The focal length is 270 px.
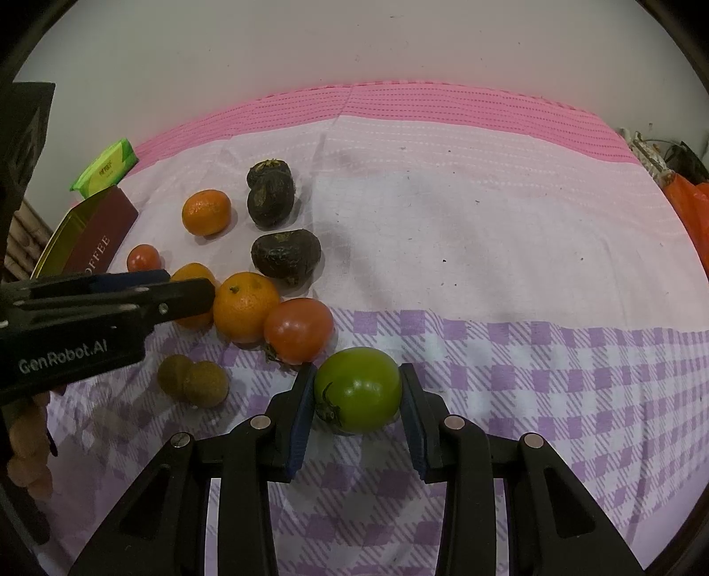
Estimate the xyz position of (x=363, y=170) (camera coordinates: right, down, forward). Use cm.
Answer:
(0.6, -10.4, 20.3)

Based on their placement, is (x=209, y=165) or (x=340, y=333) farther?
(x=209, y=165)

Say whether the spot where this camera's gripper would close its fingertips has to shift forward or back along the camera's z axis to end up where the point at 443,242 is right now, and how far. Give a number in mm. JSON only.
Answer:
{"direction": "forward", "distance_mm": 35}

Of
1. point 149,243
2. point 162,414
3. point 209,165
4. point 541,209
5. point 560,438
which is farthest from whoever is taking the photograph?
point 209,165

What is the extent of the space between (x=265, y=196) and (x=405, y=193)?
0.328 ft

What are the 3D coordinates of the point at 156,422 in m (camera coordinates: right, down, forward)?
(-0.121, 0.075, 0.120)

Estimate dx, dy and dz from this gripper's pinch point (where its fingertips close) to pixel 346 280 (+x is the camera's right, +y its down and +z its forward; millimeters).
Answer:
(-6, -48, 27)

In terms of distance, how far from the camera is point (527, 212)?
0.172 metres

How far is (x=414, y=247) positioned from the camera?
164mm

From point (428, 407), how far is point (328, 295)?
87 millimetres

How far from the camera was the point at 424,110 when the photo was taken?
0.268 metres

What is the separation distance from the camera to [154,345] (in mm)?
149

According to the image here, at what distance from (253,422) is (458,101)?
15.99 inches

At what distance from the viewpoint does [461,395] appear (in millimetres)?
120

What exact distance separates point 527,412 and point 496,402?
0.063 ft

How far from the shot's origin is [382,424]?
9.9 cm

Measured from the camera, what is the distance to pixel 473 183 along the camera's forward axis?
19.0 cm

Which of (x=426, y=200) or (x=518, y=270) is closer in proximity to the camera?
(x=518, y=270)

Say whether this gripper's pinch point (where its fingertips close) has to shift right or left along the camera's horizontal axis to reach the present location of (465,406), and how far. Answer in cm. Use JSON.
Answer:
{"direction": "right", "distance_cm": 5.2}

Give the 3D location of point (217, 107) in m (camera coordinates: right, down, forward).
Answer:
(-0.255, -0.355, 0.364)

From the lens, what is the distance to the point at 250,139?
27.3 cm

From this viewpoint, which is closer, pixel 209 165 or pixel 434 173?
pixel 434 173

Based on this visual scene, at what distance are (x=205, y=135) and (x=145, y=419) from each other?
39.2 cm

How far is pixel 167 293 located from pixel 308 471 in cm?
10.2

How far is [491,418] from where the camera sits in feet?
0.367

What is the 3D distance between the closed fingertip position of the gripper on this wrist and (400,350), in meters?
0.024

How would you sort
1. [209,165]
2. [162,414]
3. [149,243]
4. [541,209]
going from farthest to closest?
[209,165] > [149,243] > [541,209] > [162,414]
